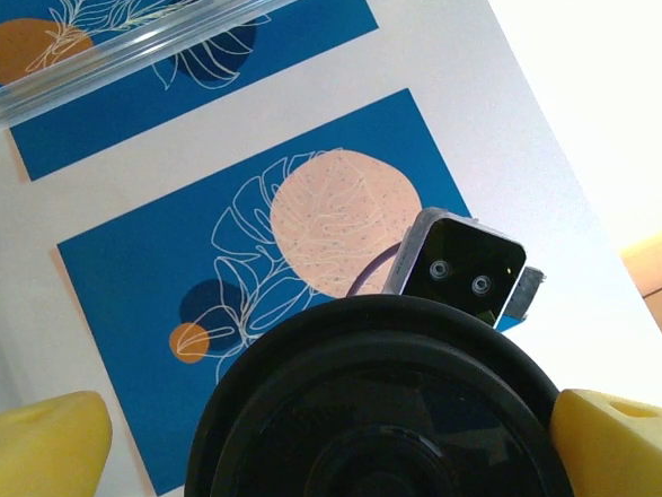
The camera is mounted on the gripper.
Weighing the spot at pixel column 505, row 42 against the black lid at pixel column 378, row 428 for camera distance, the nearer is the black lid at pixel column 378, row 428.
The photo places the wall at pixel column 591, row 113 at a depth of 854 millimetres.
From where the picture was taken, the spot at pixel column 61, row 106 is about 710 millimetres away.
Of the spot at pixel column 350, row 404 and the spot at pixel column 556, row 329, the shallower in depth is the spot at pixel column 350, row 404.
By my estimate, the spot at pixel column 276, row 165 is 709 millimetres from the camera.
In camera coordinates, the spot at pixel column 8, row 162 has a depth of 698 millimetres.
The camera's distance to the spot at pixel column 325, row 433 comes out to 83 millimetres.
